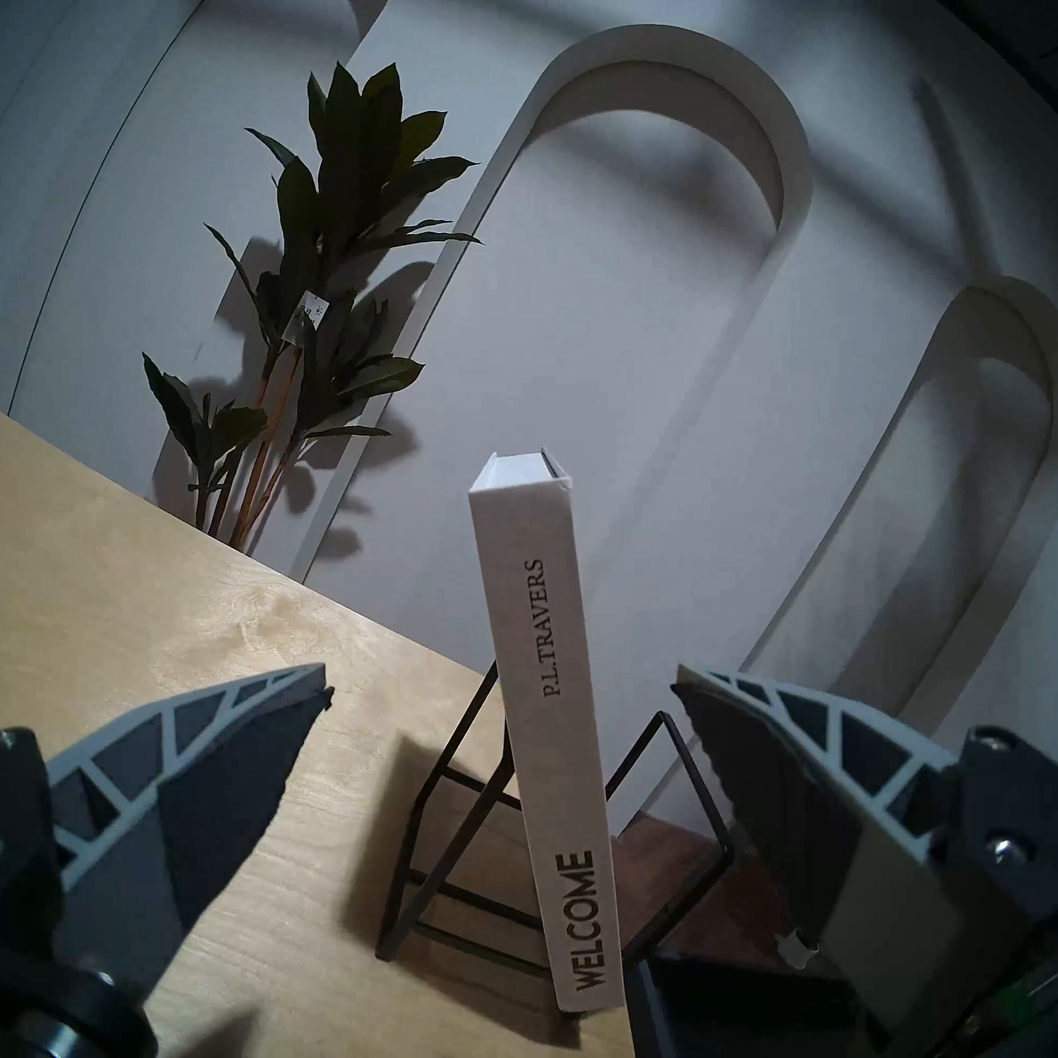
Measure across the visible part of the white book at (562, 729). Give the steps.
Real span ≈ 2.9 cm
Endpoints: (509, 736), (596, 726)
Apparent span = √((596 − 509)² + (736 − 726)²) = 88 px
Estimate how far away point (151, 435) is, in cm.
157.5
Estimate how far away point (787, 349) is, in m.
1.331
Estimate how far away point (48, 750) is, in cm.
22.4
